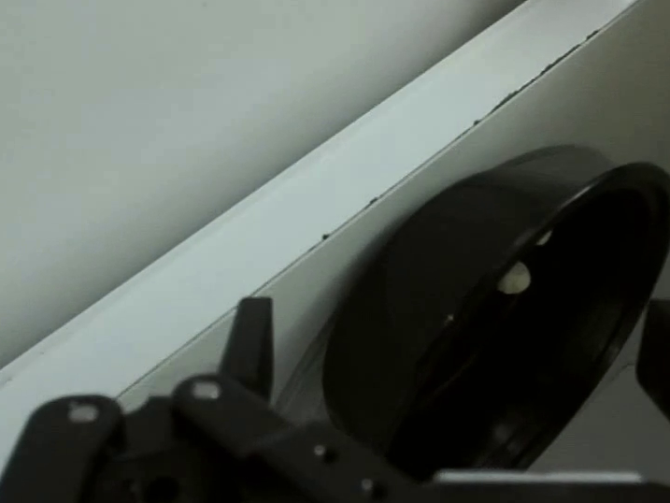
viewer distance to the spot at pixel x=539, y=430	13.0 inches.
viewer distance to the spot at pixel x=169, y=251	10.4 inches.
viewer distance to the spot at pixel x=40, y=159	8.3 inches.
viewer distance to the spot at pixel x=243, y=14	9.2 inches.
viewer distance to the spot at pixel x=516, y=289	12.3 inches.
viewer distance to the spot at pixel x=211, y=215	10.6 inches.
